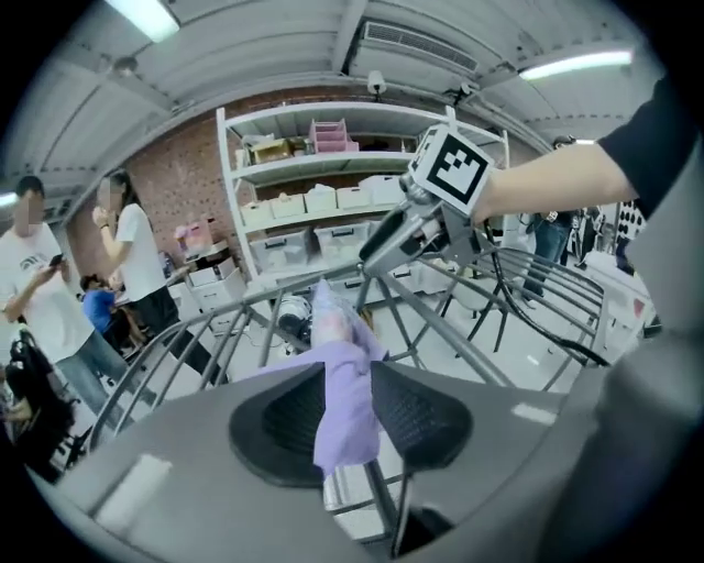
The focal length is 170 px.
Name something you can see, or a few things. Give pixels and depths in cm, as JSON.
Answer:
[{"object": "garment", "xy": [341, 374], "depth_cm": 15.5}]

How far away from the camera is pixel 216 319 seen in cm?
145.4

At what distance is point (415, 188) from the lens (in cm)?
17.4

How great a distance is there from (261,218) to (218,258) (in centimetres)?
85.0

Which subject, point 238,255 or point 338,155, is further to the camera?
point 238,255

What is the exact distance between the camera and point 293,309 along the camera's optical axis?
4.024 ft

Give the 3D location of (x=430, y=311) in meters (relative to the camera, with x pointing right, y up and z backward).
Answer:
(0.113, -0.042, -0.217)

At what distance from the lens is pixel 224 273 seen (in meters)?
1.412

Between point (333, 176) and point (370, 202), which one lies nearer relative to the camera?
point (370, 202)

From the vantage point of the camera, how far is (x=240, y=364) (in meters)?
1.183

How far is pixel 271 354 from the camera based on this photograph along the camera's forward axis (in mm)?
1276

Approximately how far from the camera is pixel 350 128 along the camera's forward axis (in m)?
1.302

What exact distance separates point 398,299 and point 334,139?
161.7cm

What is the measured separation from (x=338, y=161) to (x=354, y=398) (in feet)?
4.727

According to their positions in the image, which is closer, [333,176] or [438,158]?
[438,158]

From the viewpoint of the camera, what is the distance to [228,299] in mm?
1416

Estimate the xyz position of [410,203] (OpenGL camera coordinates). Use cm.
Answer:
(7.9, 10.0, -19.5)

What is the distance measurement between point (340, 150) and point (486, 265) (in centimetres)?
142.9
